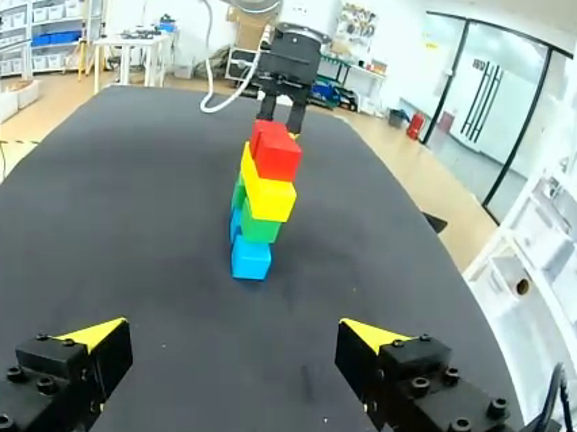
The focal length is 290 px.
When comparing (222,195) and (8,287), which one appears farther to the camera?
(222,195)

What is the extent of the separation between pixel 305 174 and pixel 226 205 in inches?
6.62

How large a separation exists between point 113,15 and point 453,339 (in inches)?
187.27

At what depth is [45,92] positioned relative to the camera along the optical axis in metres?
2.25

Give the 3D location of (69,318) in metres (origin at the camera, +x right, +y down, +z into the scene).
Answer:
(-0.171, 0.083, 0.168)

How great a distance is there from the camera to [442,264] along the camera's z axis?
1.266 ft

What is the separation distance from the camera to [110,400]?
0.14m

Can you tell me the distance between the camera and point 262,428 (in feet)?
0.53

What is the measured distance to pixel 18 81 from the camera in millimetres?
1929

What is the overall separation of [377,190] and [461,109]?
415.9 centimetres

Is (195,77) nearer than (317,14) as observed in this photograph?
No

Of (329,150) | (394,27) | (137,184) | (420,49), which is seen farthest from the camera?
(420,49)

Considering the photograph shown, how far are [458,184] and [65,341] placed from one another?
3999 millimetres

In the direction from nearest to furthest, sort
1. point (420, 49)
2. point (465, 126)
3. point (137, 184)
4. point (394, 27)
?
point (137, 184) < point (465, 126) < point (394, 27) < point (420, 49)

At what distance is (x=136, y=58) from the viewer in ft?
9.97

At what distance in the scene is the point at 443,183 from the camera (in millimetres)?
3085

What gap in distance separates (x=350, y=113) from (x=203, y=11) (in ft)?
8.65

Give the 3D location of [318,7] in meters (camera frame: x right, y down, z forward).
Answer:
(0.058, -0.304, 0.338)

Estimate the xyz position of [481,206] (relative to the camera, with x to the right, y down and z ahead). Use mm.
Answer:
(2456, -131, 3014)

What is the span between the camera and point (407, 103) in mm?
4562

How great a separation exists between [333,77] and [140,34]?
10.046 feet

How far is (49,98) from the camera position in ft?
7.09

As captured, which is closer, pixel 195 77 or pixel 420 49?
pixel 195 77
